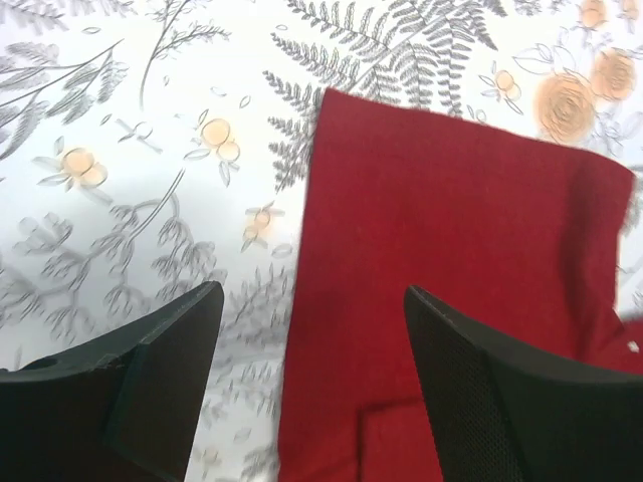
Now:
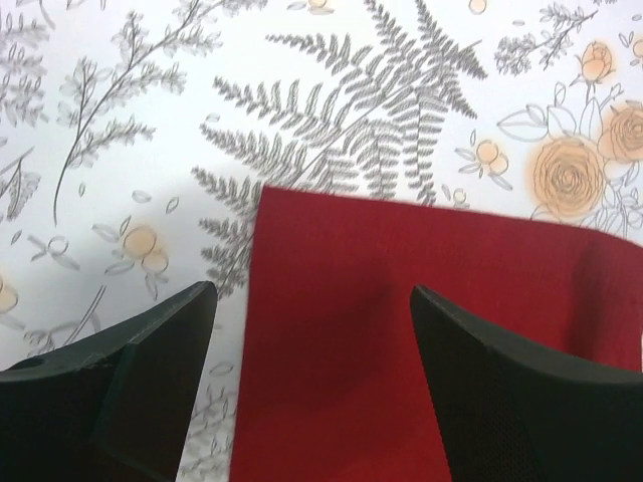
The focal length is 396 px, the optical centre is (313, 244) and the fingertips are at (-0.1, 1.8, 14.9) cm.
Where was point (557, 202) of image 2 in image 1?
[557, 128]
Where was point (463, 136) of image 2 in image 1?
[486, 65]
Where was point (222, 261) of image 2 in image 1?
[286, 155]
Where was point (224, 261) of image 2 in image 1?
[288, 155]
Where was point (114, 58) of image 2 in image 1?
out of view
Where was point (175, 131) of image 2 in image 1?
[249, 35]
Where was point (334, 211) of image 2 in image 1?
[382, 118]
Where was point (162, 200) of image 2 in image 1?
[236, 96]
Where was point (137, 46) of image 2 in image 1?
out of view
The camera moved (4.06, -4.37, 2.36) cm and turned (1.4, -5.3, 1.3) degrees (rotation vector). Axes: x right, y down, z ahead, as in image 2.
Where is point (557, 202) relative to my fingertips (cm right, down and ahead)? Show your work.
Same point in image 1: (557, 128)
Lens distortion: small
Without the rotation = (557, 128) rotated by (-1.4, 5.3, -1.3) degrees = (606, 125)
Shift in y = 125 − 202 = -77 px
Pixels from centre = 125 − 244 = -119 px
Depth = (focal length × move down − pixels from centre × move ahead) / shift = (396 × (-4.37) − (-119) × 2.36) / (-77) = (-1730.52 − (-280.84)) / (-77) = -1449.68 / (-77) = 18.8 cm
Right of the camera = (x − centre x) × depth / focal length = (557 − 313) × 18.8 / 396 = 11.6 cm
Down from the camera = (y − centre y) × depth / focal length = (202 − 244) × 18.8 / 396 = -2.0 cm
Offset = (right, down, depth) − fingertips = (11.6, -2.0, 18.8) − (-0.1, 1.8, 14.9) = (11.7, -3.8, 3.9) cm
Between the fingers? no
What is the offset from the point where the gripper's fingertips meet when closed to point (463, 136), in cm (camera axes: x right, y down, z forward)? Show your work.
Same point in image 1: (486, 65)
Lens distortion: small
Without the rotation = (486, 65) rotated by (-1.4, 5.3, -1.3) degrees = (525, 64)
Shift in y = 64 − 136 = -72 px
Pixels from centre = 64 − 244 = -180 px
Depth = (focal length × move down − pixels from centre × move ahead) / shift = (396 × (-4.37) − (-180) × 2.36) / (-72) = (-1730.52 − (-424.8)) / (-72) = -1305.72 / (-72) = 18.1 cm
Right of the camera = (x − centre x) × depth / focal length = (463 − 313) × 18.1 / 396 = 6.9 cm
Down from the camera = (y − centre y) × depth / focal length = (136 − 244) × 18.1 / 396 = -4.9 cm
Offset = (right, down, depth) − fingertips = (6.9, -4.9, 18.1) − (-0.1, 1.8, 14.9) = (7.0, -6.7, 3.2) cm
Between the fingers? no
